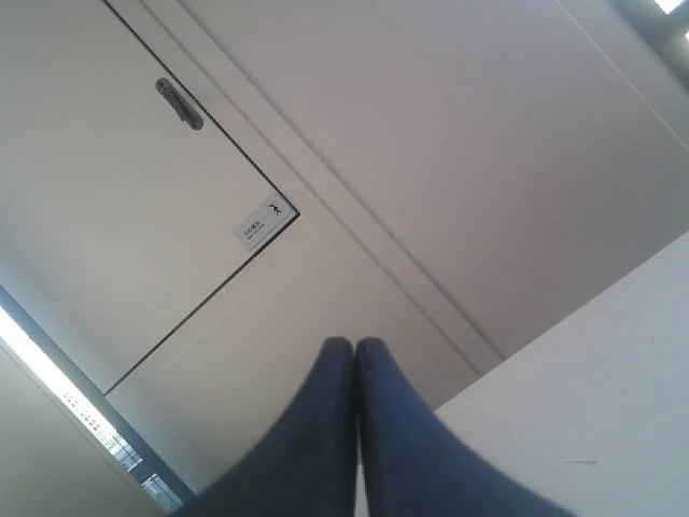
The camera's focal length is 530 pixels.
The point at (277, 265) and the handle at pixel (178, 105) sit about sixteen inches from each other.
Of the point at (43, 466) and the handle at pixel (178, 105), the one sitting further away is the point at (43, 466).
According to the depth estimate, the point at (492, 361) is forty-six inches from the camera.
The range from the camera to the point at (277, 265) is forty-seven inches.
